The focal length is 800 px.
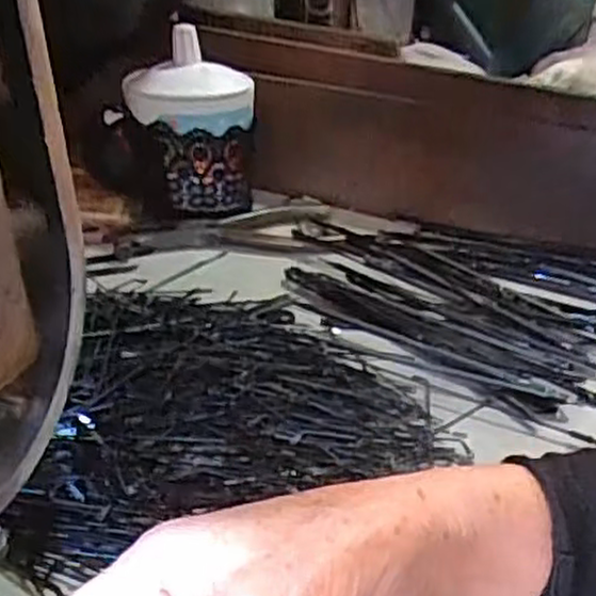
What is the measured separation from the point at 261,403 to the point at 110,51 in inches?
15.17

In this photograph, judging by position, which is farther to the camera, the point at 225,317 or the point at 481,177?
the point at 481,177

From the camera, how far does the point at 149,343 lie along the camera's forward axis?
0.46 metres

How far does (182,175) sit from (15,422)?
37.8 centimetres

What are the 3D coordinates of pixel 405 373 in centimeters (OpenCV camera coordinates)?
(6.3, 4.4, 46.2)

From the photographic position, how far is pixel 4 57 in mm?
226

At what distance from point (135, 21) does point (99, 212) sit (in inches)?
5.97

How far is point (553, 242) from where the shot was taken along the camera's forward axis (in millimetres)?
599

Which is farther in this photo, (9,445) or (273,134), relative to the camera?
(273,134)

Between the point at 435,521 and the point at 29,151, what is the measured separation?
0.16 meters

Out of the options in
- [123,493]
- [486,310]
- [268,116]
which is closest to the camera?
[123,493]

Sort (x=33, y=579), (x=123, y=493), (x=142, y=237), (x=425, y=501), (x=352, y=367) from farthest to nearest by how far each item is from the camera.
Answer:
(x=142, y=237) > (x=352, y=367) > (x=123, y=493) > (x=33, y=579) > (x=425, y=501)

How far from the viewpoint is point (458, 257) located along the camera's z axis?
59.0cm

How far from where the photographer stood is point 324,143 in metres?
0.66

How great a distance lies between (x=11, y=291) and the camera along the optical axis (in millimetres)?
203

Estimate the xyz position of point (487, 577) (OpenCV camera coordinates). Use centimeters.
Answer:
(6.6, 9.7, 26.6)

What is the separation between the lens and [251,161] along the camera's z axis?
2.217ft

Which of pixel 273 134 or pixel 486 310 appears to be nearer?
pixel 486 310

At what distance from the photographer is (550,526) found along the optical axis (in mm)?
266

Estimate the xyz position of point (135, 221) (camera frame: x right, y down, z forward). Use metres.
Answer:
(-0.119, -0.054, 0.625)

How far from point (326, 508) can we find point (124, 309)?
27.4 centimetres

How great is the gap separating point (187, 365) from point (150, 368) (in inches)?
0.75

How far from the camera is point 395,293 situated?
1.747 ft
